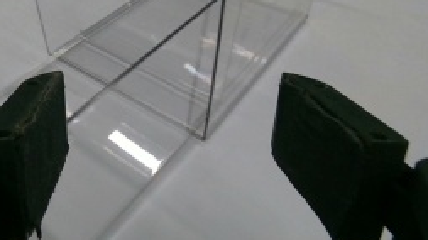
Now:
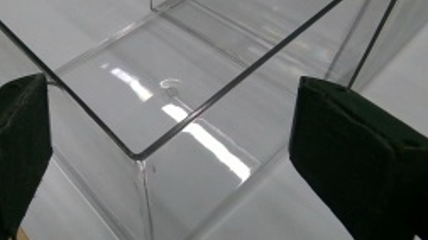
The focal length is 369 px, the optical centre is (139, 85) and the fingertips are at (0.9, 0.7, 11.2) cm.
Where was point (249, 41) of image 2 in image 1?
[139, 77]
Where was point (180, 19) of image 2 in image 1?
[75, 61]
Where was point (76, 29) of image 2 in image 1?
out of view
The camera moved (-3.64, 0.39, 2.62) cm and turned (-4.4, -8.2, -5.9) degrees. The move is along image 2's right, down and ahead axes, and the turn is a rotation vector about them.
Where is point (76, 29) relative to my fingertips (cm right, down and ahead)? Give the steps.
In image 1: out of view, so can't triangulate
Depth ≈ 27.9 cm
Right of the camera = (x - centre x) · depth / focal length = (76 - 139) · 27.9 / 369 = -4.8 cm
Down from the camera = (y - centre y) · depth / focal length = (29 - 85) · 27.9 / 369 = -4.2 cm
From the fingertips = (right, down, depth) - fingertips = (-4.8, -4.2, 27.9) - (0.9, 0.7, 11.2) = (-5.7, -4.9, 16.7) cm
Between the fingers? no
